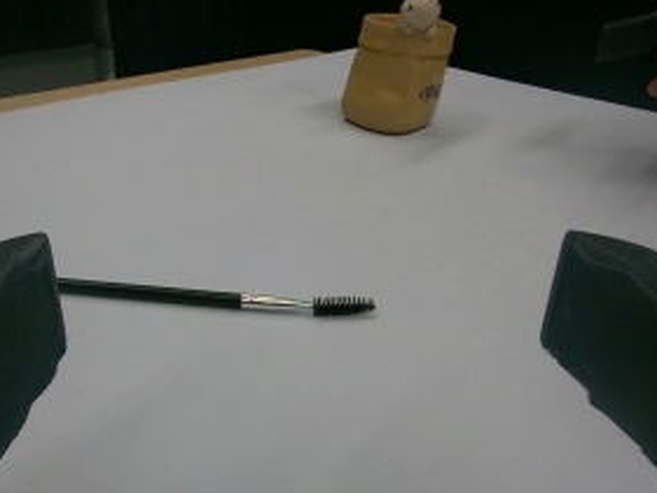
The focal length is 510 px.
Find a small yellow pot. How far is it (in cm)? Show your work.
Position in the image: (391, 92)
Edge pixels: (381, 132), (407, 33)
Size in pixels = √((407 - 381)² + (132 - 33)²) = 102 px
Real size ≈ 7.3 cm
Depth = focal length × real size / size in pixels = 510 × 7.3 / 102 = 36.5 cm
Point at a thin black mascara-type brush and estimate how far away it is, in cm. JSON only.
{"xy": [330, 307], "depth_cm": 21.0}
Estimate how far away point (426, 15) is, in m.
0.349
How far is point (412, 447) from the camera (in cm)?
15.9
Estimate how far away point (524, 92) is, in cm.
55.6
